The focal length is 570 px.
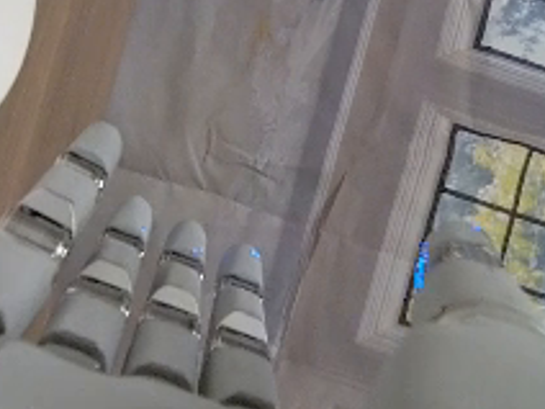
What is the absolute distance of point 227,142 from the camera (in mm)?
496

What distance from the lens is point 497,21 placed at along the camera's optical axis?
53.2 centimetres

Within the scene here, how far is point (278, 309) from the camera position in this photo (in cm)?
48.4

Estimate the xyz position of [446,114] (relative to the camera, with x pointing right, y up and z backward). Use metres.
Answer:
(0.144, 0.069, -0.518)

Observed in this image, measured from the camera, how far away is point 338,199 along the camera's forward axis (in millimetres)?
499

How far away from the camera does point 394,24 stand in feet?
1.71

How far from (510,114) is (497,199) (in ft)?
0.23

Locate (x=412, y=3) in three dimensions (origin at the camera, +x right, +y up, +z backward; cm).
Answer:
(11.6, 15.8, -52.4)

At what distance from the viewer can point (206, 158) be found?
19.42 inches

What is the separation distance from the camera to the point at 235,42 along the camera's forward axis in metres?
0.51

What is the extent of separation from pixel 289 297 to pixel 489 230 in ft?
0.59

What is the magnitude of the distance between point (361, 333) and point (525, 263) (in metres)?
0.15

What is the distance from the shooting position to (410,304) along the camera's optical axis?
0.50m

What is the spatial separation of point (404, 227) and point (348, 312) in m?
0.08

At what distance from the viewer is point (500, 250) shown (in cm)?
51.3

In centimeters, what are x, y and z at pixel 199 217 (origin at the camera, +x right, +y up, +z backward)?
(-6.5, -1.1, -48.6)

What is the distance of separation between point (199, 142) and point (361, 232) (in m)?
0.16

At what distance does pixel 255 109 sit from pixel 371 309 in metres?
0.19
